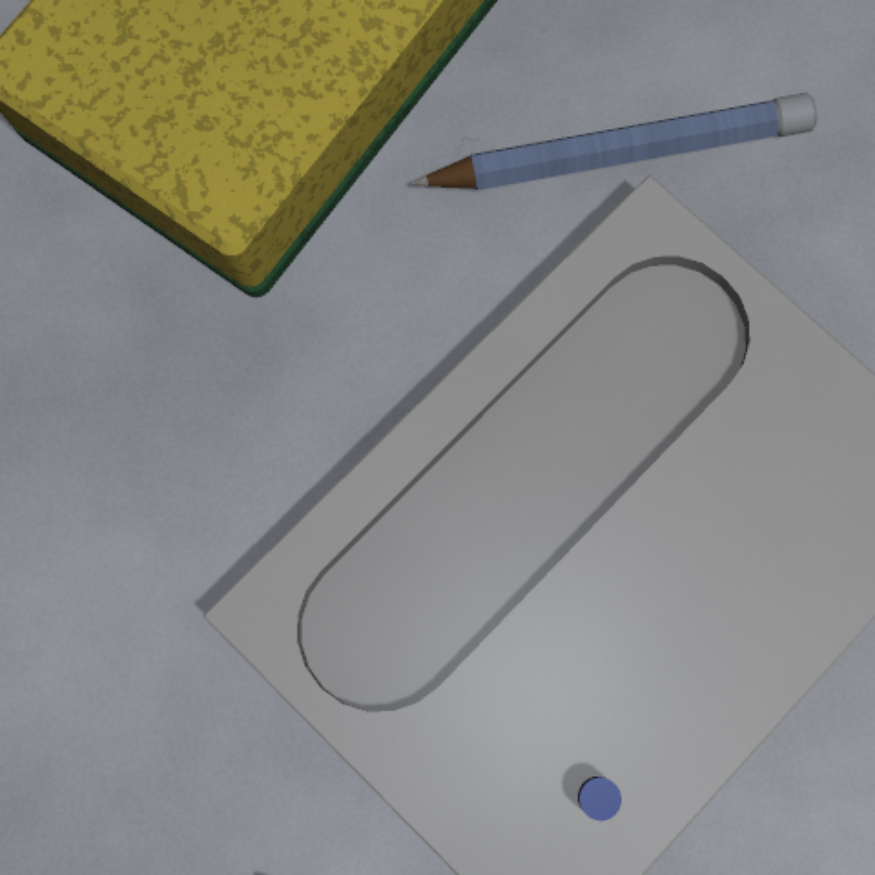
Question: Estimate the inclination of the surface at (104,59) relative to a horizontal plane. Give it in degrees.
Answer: roughly 0 degrees

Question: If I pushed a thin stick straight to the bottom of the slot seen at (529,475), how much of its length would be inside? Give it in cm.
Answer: roughly 0.5 centimeters

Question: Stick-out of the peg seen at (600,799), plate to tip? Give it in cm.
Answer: roughly 0.9 centimeters

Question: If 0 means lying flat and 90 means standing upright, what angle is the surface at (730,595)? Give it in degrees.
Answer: roughly 0 degrees

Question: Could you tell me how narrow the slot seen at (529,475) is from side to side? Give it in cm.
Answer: roughly 3.2 centimeters

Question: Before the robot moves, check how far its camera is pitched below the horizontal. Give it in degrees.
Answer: roughly 77 degrees

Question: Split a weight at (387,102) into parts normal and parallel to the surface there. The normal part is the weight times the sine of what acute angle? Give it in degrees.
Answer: roughly 1 degree

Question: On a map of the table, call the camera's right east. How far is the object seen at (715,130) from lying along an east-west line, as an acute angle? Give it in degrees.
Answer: roughly 10 degrees

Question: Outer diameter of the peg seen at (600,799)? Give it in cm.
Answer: roughly 0.8 centimeters

